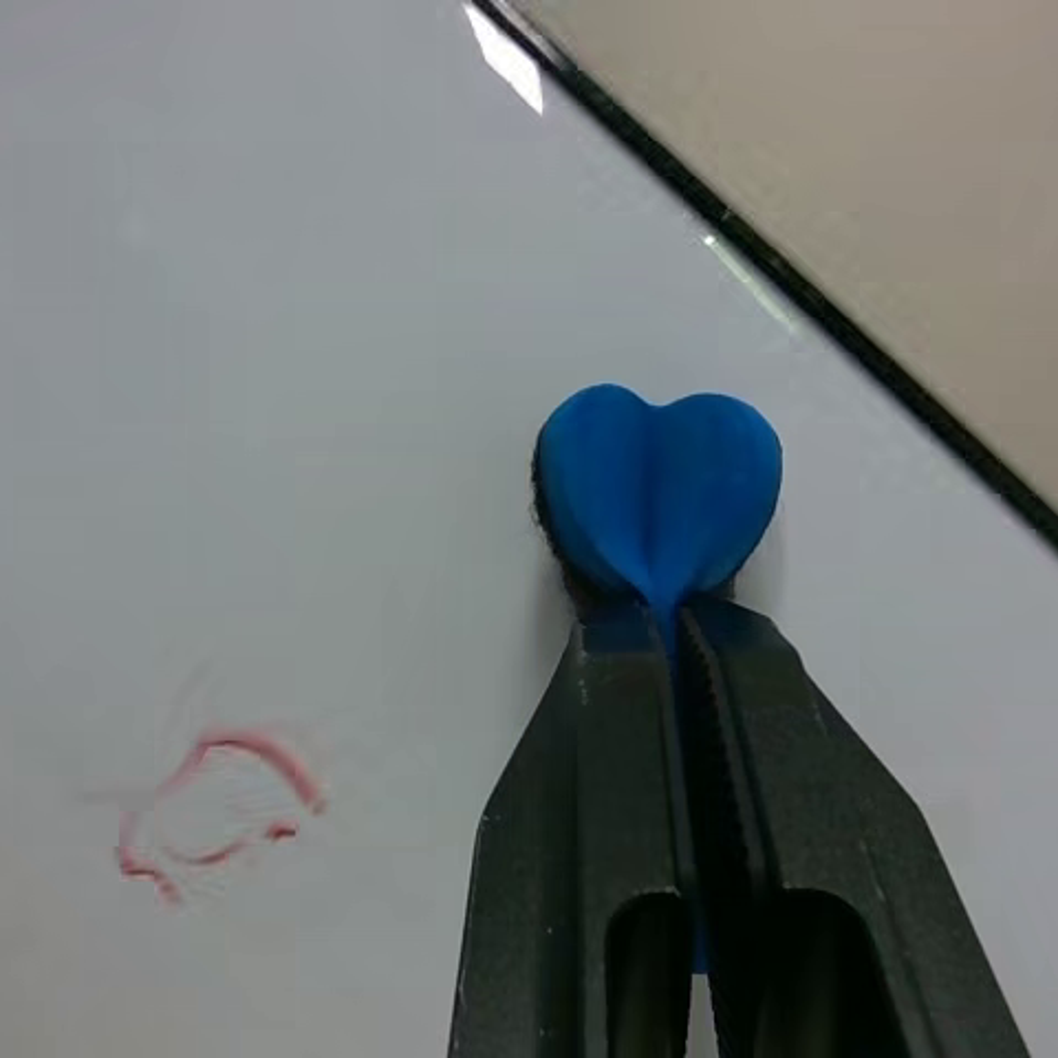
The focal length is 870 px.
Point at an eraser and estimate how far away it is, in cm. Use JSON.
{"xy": [657, 497], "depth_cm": 9.9}
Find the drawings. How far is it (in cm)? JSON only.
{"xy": [208, 812], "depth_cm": 11.7}
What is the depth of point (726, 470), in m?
0.097
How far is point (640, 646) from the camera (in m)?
0.082
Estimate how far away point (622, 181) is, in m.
0.118
